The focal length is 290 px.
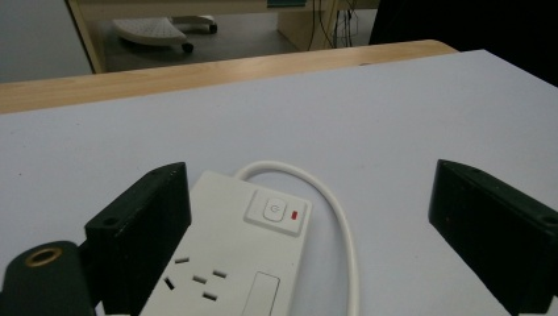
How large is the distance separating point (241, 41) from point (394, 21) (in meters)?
0.93

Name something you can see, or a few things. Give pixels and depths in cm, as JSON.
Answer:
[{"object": "strip", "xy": [230, 263], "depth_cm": 16.6}]

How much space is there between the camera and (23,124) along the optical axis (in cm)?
25.8

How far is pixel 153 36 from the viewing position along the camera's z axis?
1508 mm

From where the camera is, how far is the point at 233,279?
159 mm

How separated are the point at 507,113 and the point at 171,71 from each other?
0.45 metres

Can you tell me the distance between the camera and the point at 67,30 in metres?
1.05

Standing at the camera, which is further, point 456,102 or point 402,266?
point 456,102

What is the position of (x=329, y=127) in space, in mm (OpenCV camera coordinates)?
(55, -34, 310)

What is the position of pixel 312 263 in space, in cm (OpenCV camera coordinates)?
(2.3, 7.3, 19.8)

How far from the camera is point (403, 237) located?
22.1cm

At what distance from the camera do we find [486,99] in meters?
0.40

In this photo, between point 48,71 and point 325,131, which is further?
point 48,71

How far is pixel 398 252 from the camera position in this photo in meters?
0.21

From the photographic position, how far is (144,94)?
1.124 ft

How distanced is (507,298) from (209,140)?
0.24 m

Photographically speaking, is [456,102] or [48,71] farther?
[48,71]

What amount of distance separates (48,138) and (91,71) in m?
1.17
